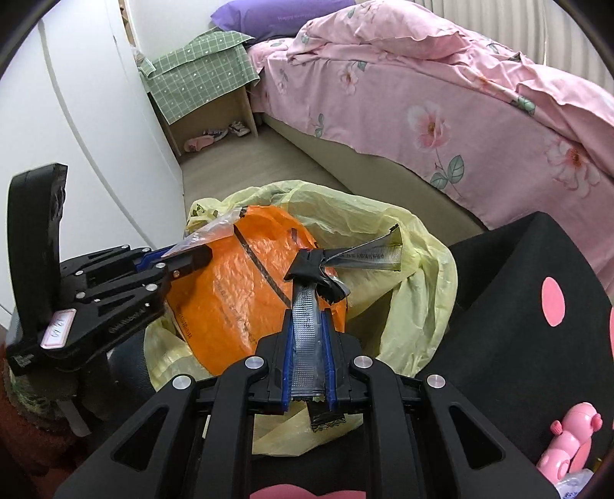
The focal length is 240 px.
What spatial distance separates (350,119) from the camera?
641mm

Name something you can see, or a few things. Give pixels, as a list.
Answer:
- black table (517, 307)

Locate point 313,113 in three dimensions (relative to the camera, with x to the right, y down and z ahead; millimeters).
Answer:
(24, -576, 818)

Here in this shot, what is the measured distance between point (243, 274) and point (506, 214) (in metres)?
0.461

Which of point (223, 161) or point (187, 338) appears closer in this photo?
point (187, 338)

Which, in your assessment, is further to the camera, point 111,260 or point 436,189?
point 436,189

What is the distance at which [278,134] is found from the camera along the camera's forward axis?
140.7cm

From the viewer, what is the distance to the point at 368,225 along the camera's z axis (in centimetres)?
18.2

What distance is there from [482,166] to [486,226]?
127mm

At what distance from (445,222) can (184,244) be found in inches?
21.75

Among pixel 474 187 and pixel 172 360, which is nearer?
pixel 172 360

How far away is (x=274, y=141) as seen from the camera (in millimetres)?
1357

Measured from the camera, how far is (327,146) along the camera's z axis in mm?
873

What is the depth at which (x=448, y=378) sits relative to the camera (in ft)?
0.333

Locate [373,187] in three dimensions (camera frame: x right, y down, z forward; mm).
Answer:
(215, -230, 734)

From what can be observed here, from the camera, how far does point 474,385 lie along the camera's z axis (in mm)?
94

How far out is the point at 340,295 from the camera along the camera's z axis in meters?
0.126

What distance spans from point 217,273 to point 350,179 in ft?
2.569
